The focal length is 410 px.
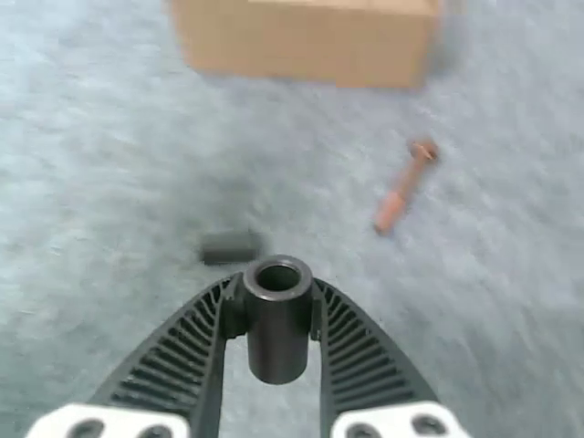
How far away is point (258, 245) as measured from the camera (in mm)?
264

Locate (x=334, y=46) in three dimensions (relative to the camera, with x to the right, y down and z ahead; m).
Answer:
(0.025, -0.127, 0.302)

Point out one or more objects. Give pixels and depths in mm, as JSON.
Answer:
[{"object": "loose sleeve", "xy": [230, 247], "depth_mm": 247}, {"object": "black sleeve", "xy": [276, 315], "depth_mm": 115}]

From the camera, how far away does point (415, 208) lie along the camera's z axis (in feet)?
0.900

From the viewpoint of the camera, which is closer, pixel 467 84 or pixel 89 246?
pixel 89 246

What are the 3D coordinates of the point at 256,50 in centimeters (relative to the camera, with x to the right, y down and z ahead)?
(-3.4, -13.3, 32.4)

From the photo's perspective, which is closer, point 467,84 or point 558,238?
point 558,238

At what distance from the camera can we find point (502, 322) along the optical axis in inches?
9.31

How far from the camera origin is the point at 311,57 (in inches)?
12.46

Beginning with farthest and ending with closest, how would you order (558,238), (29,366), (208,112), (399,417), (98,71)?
(98,71)
(208,112)
(558,238)
(29,366)
(399,417)

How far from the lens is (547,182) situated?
0.922ft

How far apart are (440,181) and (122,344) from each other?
0.226 meters

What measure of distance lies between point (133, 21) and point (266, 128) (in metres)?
0.181

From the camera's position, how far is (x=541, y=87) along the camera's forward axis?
32.4cm

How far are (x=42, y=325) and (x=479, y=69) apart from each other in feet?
1.184

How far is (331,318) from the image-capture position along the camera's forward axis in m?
0.111

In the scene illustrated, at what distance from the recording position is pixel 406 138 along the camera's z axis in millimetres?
304

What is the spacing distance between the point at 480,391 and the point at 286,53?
0.865 ft
